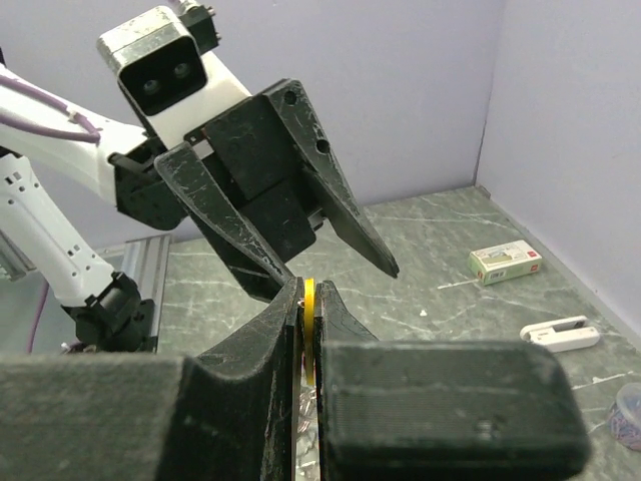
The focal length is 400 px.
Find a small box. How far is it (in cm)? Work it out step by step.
Position in the image: (506, 263)
Edges: (471, 270), (538, 253)
Apparent size = sqrt((538 - 471)^2 + (270 - 253)^2) = 69 px
Real size ≈ 11.9 cm
Distance from the camera = focal length * real size / apparent size = 400 * 11.9 / 69 = 69.0 cm
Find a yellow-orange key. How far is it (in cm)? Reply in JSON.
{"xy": [308, 319], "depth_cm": 9.9}
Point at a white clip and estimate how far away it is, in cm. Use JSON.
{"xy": [560, 334], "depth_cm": 56.9}
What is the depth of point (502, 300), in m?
0.662
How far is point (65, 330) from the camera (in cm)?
66.8
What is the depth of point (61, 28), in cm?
59.7
